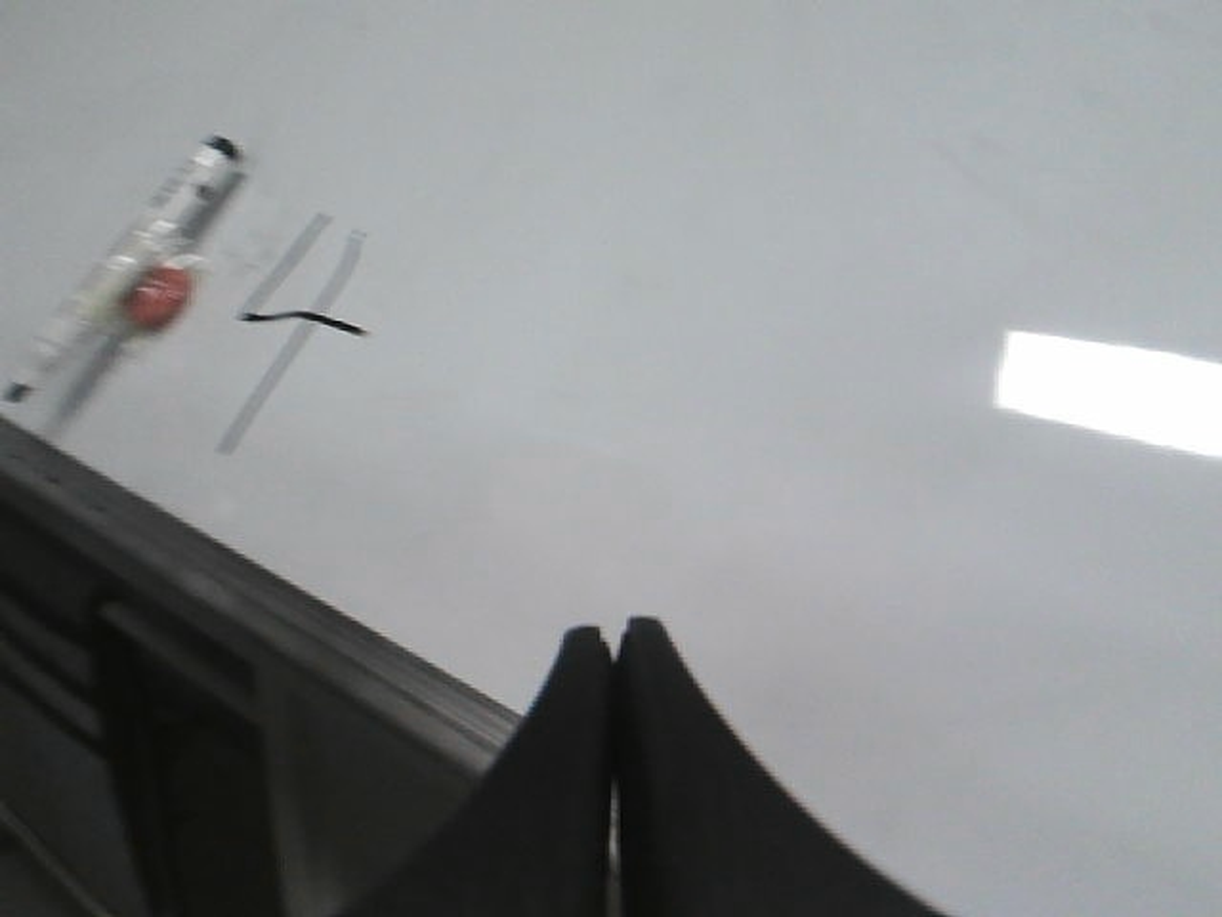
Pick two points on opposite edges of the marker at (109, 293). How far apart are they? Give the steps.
Actual size ≈ 12.9 cm
Edges: (20, 400), (234, 146)
Size in the image = √((234 − 20)² + (400 − 146)²) = 332 px
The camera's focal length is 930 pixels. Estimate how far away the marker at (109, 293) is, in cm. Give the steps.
Distance from the camera = focal length × actual size / size in the image = 930 × 12.9 / 332 = 36.1 cm
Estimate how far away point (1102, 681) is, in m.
0.203
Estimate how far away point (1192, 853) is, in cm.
18.4
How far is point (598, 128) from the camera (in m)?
0.327
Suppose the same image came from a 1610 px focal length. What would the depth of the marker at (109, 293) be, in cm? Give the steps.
Distance from the camera = focal length × actual size / size in the image = 1610 × 12.9 / 332 = 62.6 cm
